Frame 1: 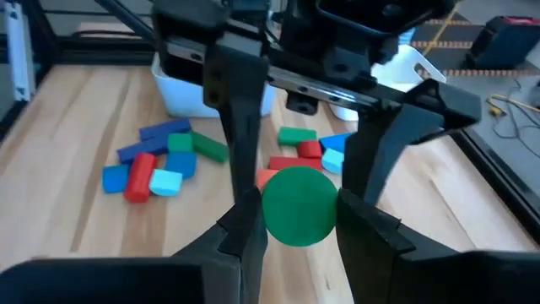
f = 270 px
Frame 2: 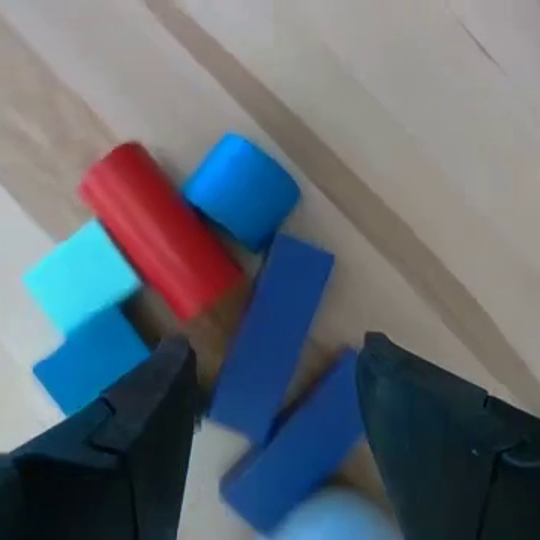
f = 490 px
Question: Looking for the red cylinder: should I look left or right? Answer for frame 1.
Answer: Left

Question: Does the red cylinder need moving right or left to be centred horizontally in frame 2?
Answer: Right

